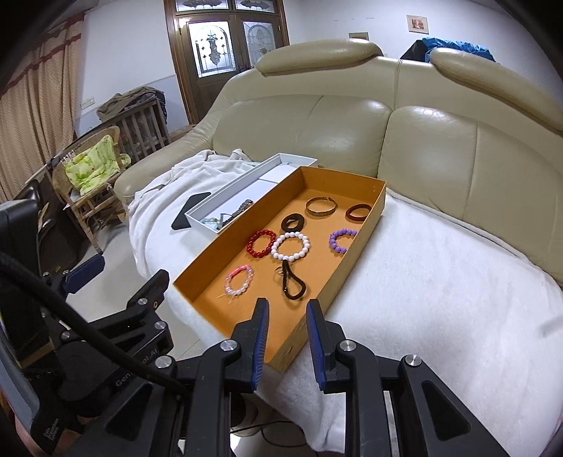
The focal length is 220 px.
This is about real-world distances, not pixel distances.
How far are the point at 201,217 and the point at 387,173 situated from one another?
0.471 metres

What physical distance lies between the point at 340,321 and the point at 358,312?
0.090ft

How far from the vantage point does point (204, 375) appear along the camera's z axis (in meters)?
0.060

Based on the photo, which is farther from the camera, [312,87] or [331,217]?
[312,87]

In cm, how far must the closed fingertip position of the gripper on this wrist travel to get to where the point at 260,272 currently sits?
22.2

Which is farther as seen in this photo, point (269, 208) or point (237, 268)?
point (269, 208)

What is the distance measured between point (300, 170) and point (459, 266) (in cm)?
38.2

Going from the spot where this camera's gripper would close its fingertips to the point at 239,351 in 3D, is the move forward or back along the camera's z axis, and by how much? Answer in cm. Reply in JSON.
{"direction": "back", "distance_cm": 5.4}

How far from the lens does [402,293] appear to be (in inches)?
10.69

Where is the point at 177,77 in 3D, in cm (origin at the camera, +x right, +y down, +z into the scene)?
(-136.9, -217.5, 186.3)

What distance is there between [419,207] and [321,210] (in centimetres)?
23.6

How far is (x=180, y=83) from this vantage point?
1.941 m

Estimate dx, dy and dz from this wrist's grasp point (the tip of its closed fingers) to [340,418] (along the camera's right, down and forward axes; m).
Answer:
(0.062, 0.160, 0.055)

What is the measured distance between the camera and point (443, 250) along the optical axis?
313 mm

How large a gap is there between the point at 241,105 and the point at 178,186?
0.468 meters

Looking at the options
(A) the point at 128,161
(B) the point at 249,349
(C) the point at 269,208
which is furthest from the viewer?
(A) the point at 128,161

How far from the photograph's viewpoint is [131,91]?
1342mm

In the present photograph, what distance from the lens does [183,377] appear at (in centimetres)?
6.1

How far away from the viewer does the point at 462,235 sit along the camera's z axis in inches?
13.27

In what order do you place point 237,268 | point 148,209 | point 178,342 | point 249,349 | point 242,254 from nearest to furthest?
point 249,349
point 237,268
point 242,254
point 148,209
point 178,342

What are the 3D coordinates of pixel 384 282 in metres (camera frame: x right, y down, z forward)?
(0.146, 0.052, 0.291)

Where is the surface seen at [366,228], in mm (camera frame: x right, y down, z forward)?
(127, -30, 319)

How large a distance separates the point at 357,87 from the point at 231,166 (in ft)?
1.642

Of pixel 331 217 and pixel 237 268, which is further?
pixel 331 217

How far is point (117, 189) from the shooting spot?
0.726 meters

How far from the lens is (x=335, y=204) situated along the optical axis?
42.5 cm

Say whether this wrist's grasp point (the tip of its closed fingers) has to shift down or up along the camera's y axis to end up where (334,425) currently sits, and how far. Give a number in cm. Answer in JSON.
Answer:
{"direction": "down", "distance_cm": 17.0}
